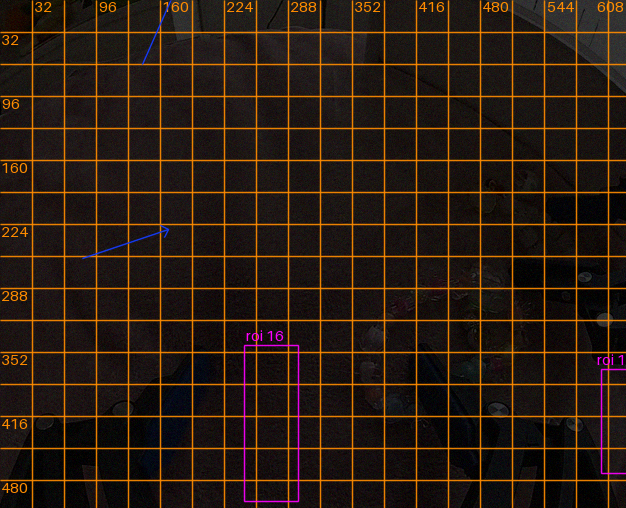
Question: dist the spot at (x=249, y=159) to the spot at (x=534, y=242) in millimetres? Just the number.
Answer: 166

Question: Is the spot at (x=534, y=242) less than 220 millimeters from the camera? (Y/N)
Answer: Y

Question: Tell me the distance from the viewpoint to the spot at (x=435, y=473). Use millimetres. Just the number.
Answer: 83

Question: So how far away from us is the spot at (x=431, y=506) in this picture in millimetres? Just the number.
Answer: 76

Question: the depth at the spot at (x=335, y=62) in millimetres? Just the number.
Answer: 228

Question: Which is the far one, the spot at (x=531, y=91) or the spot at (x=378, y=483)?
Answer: spot at (x=531, y=91)

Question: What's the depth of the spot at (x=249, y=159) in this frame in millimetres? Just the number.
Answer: 157

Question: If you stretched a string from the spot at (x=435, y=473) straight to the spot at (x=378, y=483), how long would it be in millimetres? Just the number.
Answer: 23

